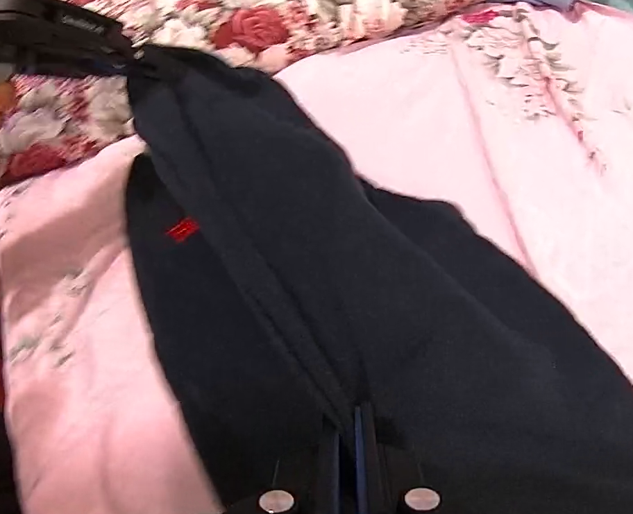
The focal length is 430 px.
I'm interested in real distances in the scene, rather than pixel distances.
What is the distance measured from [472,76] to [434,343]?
0.34m

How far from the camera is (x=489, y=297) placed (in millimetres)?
205

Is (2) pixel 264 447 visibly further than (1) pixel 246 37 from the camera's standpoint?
No

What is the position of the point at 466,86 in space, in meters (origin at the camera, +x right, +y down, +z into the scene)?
(0.144, -0.173, 0.381)

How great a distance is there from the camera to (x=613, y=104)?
0.33 metres

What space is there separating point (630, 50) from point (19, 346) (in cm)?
69.4

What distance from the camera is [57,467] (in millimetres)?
173

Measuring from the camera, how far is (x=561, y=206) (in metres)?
0.27

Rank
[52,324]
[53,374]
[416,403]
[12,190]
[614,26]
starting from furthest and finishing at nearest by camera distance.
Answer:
[614,26] → [12,190] → [52,324] → [53,374] → [416,403]

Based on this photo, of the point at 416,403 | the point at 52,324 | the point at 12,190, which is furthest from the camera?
the point at 12,190

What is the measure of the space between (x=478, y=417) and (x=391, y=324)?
0.164ft

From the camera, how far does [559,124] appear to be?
12.79 inches

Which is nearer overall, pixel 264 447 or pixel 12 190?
pixel 264 447

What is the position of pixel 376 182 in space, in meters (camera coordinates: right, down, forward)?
(0.044, -0.056, 0.311)

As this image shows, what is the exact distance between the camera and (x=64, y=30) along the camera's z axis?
183 mm

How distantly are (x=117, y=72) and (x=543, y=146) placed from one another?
32.6cm

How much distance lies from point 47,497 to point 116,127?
14.16 inches

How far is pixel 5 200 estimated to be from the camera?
0.35m

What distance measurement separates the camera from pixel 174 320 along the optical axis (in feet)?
0.75

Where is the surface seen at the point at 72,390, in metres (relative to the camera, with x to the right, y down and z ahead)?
(-0.141, 0.071, 0.207)

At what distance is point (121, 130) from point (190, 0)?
16.3cm

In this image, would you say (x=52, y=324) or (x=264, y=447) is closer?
(x=264, y=447)

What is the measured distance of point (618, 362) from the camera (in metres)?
0.19
